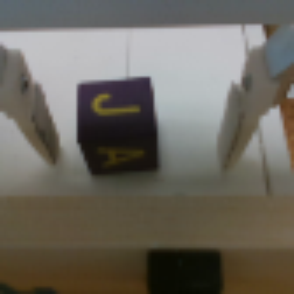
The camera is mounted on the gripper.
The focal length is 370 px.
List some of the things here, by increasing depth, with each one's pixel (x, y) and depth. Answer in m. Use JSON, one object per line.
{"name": "black block", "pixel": [166, 271], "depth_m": 0.099}
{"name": "purple letter cube", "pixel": [117, 127], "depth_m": 0.164}

